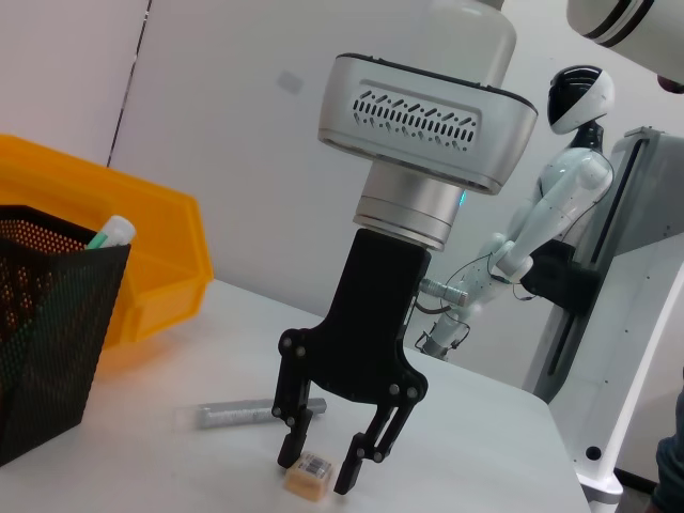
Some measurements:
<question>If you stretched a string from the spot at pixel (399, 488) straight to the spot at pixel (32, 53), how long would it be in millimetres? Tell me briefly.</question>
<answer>Roughly 527 mm in a straight line.</answer>
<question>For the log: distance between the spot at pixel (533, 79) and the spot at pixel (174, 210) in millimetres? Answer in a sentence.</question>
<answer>The distance is about 2099 mm.</answer>
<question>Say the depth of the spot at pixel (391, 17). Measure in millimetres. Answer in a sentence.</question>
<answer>I'd estimate 771 mm.</answer>
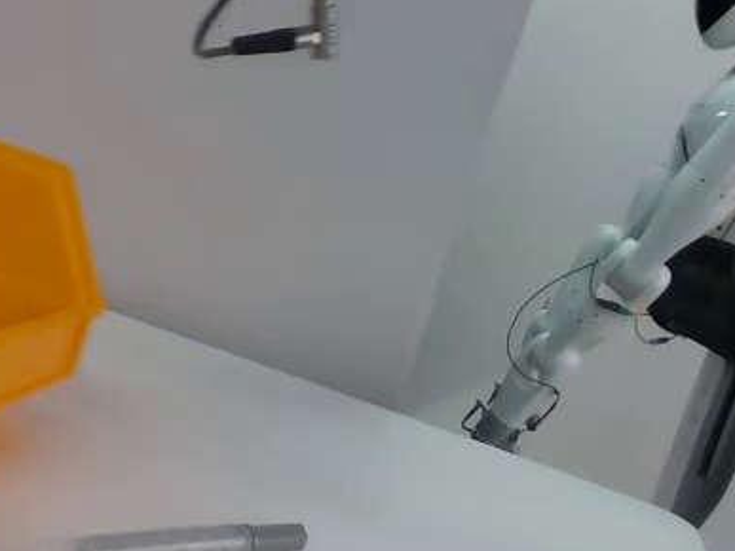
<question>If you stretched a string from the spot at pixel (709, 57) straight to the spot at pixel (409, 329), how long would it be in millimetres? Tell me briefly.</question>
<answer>Roughly 1800 mm in a straight line.</answer>
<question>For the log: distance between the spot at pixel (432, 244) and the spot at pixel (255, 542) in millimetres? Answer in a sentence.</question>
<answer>The distance is about 373 mm.</answer>
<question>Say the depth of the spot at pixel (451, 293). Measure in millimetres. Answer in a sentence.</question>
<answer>I'd estimate 2506 mm.</answer>
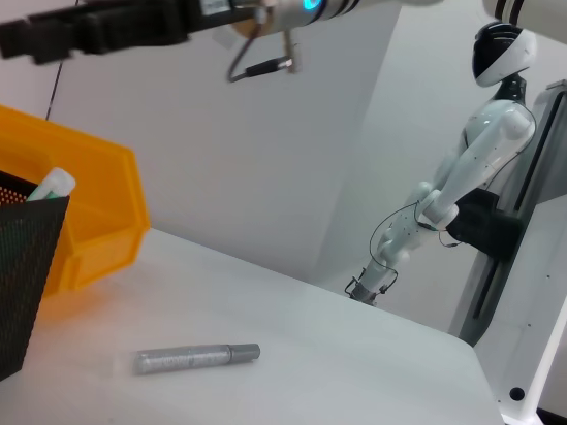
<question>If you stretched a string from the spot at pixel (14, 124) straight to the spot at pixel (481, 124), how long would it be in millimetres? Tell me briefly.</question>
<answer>Roughly 1601 mm in a straight line.</answer>
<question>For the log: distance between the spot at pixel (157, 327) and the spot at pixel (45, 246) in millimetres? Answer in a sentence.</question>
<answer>The distance is about 167 mm.</answer>
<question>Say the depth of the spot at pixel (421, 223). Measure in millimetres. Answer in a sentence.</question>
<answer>I'd estimate 1830 mm.</answer>
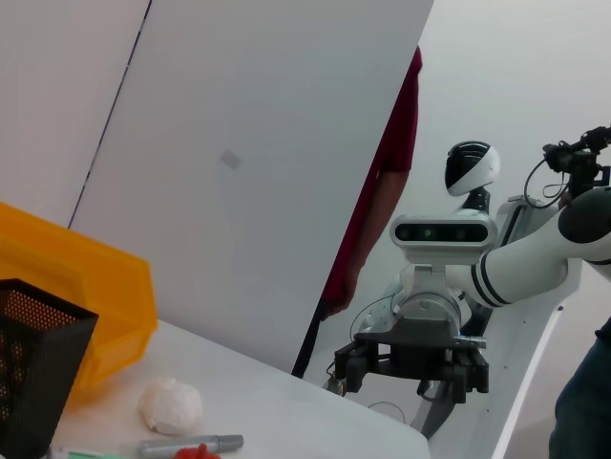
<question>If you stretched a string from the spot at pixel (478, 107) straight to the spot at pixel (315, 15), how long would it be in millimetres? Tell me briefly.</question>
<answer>Roughly 1858 mm in a straight line.</answer>
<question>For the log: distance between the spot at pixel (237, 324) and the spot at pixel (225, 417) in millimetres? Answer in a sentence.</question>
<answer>The distance is about 276 mm.</answer>
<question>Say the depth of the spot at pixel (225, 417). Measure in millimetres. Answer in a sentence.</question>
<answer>I'd estimate 605 mm.</answer>
